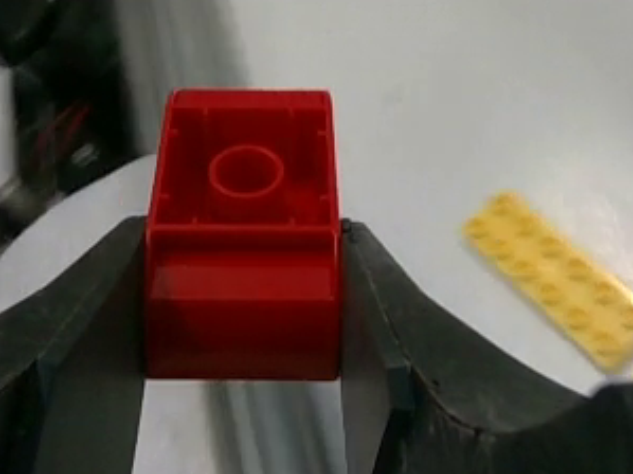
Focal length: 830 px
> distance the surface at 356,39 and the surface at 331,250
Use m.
0.389 metres
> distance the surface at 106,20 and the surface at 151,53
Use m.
0.058 metres
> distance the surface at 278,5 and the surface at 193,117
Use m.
0.426 metres
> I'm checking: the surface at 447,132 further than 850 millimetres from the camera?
no
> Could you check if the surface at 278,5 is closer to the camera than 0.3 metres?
no
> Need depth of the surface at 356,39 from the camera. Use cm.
50.4 centimetres
